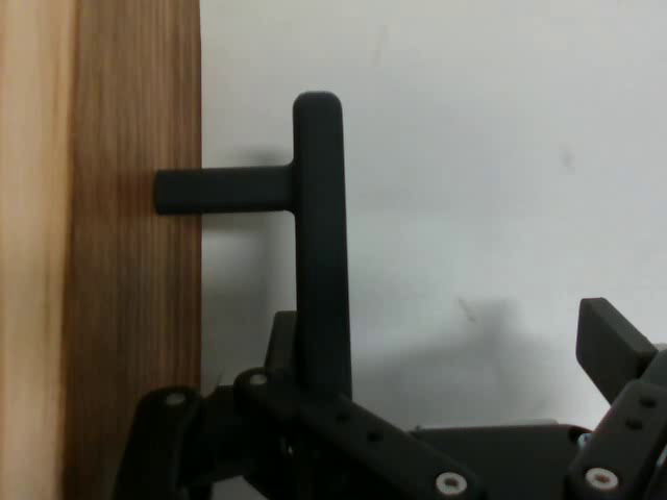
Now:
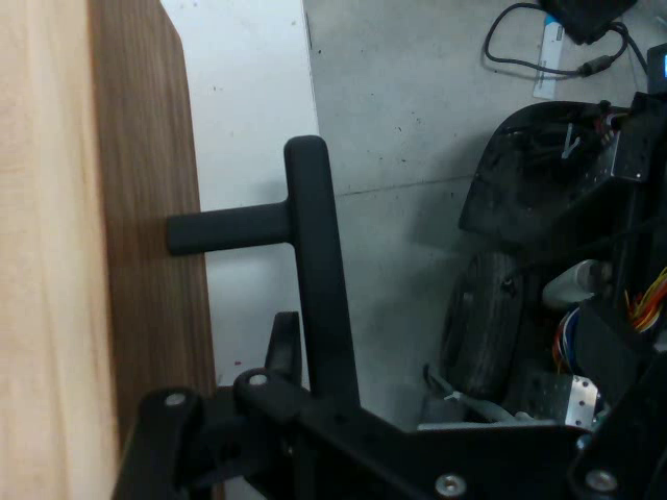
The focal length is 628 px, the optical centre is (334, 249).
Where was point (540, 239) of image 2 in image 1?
out of view
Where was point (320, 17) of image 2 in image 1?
out of view
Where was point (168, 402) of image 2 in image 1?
on the gripper
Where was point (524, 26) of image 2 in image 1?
out of view
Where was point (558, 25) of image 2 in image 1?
out of view
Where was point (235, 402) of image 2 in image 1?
on the gripper
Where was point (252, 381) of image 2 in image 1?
on the gripper
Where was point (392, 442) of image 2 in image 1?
on the gripper
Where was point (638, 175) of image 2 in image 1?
out of view
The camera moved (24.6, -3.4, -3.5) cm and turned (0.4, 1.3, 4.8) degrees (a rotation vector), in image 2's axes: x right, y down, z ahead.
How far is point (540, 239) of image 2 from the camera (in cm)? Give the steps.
Match in image 1: out of view, so can't triangulate
Estimated depth ≈ 68.4 cm
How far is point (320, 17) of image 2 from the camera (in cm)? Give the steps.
Match in image 1: out of view, so can't triangulate
Estimated depth ≈ 88.2 cm
